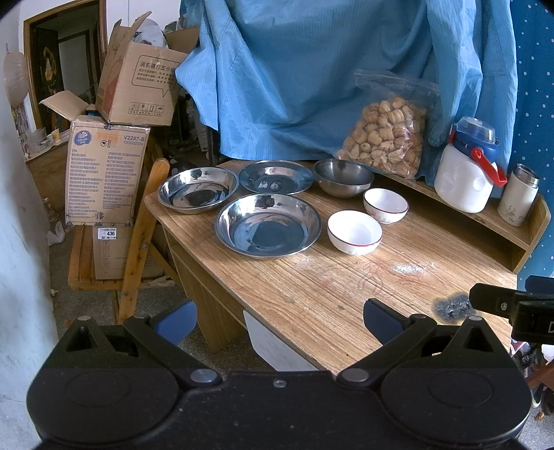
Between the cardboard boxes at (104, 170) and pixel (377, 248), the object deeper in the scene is the cardboard boxes at (104, 170).
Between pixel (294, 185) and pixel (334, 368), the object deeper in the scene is pixel (294, 185).
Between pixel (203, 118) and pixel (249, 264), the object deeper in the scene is pixel (203, 118).
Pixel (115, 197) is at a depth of fifty-seven centimetres.
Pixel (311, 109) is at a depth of fifty-eight centimetres.
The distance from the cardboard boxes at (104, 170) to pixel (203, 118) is twenty-eight centimetres.
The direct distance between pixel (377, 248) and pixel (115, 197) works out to sixty-three centimetres.
